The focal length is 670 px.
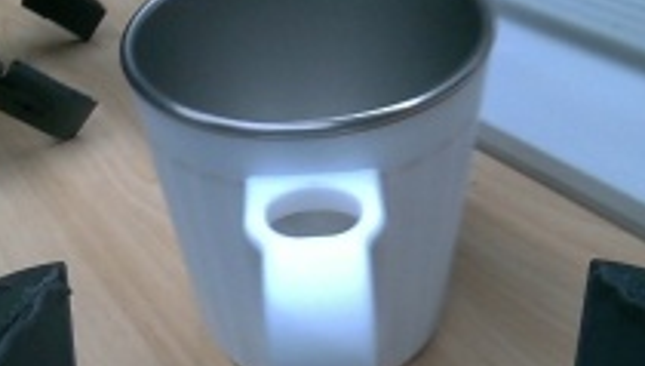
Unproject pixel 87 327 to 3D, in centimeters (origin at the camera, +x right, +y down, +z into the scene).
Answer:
(-8.0, 4.9, 21.9)

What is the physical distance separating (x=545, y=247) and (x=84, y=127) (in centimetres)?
20.6

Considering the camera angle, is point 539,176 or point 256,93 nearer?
point 256,93

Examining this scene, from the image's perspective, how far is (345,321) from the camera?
4.54 inches

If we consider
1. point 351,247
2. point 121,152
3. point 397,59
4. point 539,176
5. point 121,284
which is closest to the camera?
point 351,247

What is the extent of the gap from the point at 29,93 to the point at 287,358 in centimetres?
21.0

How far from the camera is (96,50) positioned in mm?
361

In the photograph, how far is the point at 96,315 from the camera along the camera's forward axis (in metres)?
0.223

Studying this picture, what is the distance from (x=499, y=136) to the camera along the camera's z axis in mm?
269

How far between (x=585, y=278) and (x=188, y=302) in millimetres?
134

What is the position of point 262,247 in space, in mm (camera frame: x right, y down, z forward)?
(-11, 12, 122)

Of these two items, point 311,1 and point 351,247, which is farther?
point 311,1

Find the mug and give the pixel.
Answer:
[308,112]

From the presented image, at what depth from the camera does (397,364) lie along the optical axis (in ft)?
0.644

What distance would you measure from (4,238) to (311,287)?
0.185m

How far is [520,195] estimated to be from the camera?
0.259 meters

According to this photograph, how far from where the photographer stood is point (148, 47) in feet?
0.535

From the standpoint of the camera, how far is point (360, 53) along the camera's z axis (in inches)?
7.75
